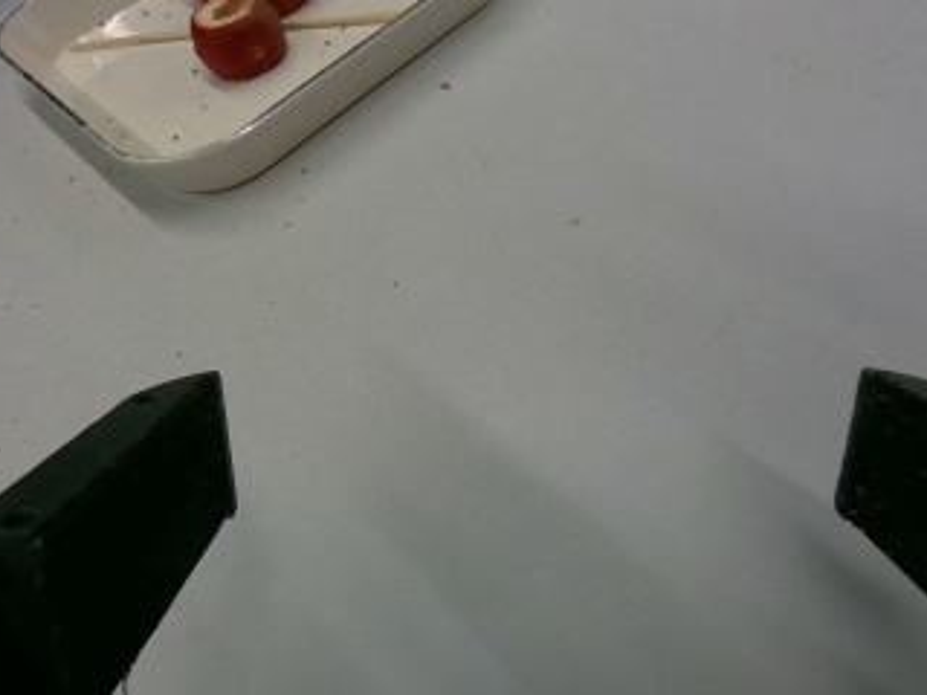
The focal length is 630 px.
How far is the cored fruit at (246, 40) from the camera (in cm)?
18.9
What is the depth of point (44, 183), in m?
0.202
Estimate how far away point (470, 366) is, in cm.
13.6
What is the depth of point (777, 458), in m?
0.114
